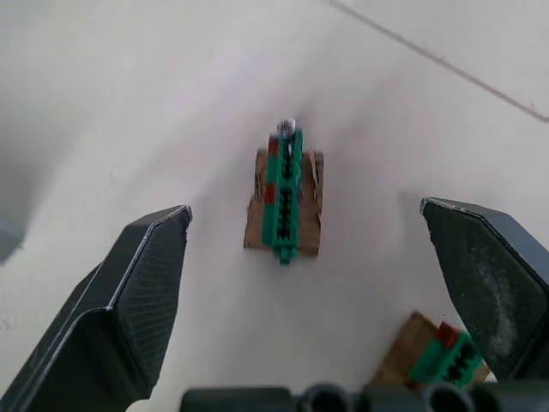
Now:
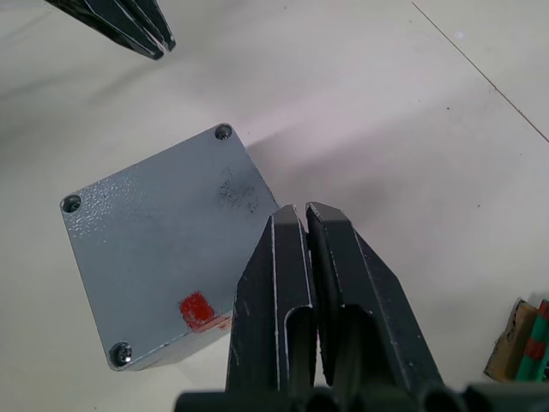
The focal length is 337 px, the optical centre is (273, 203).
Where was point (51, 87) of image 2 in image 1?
out of view
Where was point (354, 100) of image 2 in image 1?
[42, 16]
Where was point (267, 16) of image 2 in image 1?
out of view
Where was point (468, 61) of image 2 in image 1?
out of view
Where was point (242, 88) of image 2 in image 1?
out of view
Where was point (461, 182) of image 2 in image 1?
[173, 57]
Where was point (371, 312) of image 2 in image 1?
on the gripper
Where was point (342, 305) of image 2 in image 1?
on the gripper
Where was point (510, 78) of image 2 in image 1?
out of view
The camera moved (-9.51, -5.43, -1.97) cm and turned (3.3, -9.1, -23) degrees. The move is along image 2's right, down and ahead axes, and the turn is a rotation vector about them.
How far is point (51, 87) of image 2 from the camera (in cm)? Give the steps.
In image 1: out of view, so can't triangulate
Depth by eye ≈ 21.7 cm
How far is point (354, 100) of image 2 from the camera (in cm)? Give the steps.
In image 1: (42, 16)
Lens distortion: small
Corrected for the turn = (42, 16) rotated by (-3.3, 9.1, 23) degrees = (194, -5)
Shift in x = 194 - 354 = -160 px
Pixels from centre = 194 - 273 = -79 px
Depth = (focal length · move right - pixels from centre · move ahead) / shift = (337 · (-9.51) - (-79) · (-1.97)) / (-160) = (-3204.87 - 155.63) / (-160) = -3360.5 / (-160) = 21.0 cm
